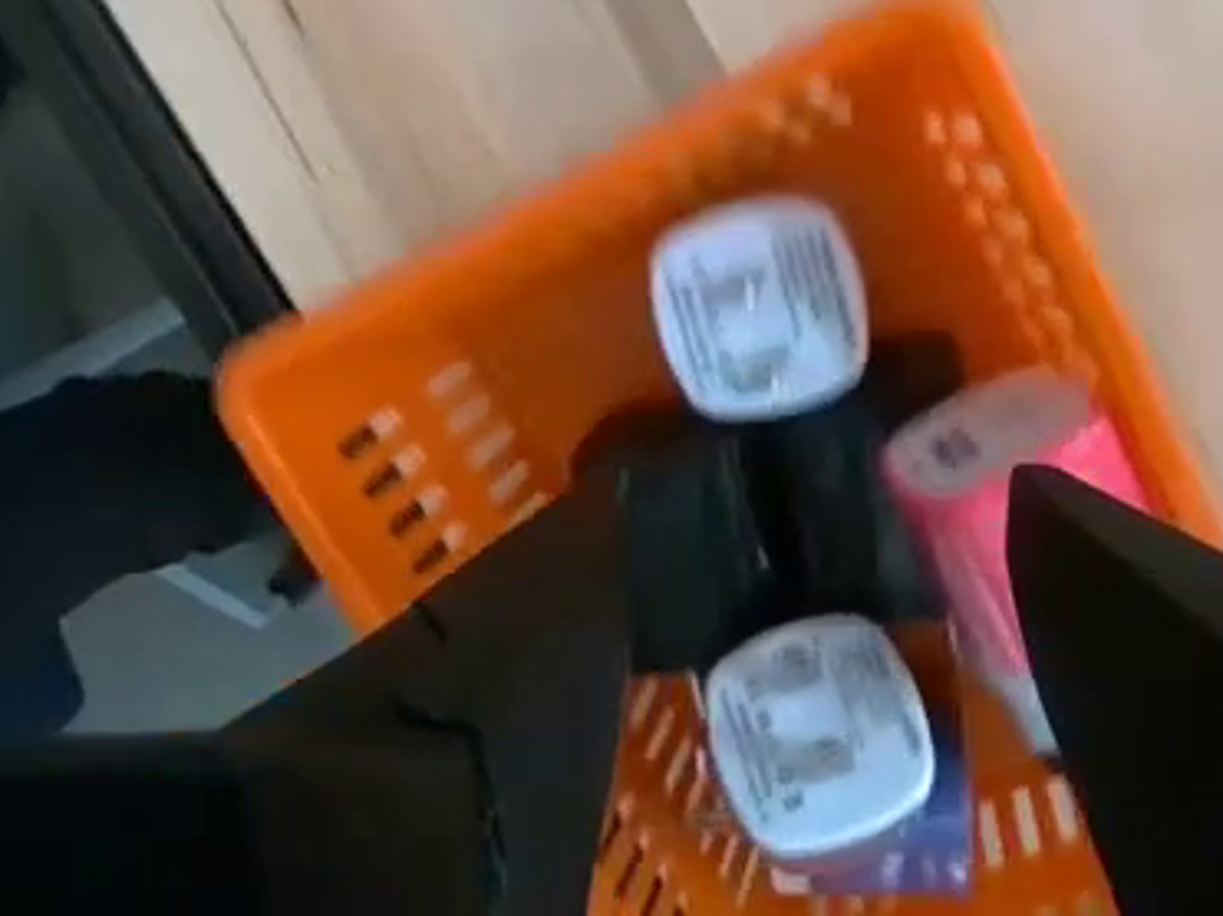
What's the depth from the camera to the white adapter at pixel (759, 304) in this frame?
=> approx. 0.155 metres
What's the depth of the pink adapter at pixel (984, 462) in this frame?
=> approx. 0.145 metres
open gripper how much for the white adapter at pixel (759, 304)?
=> approx. 0.031 metres
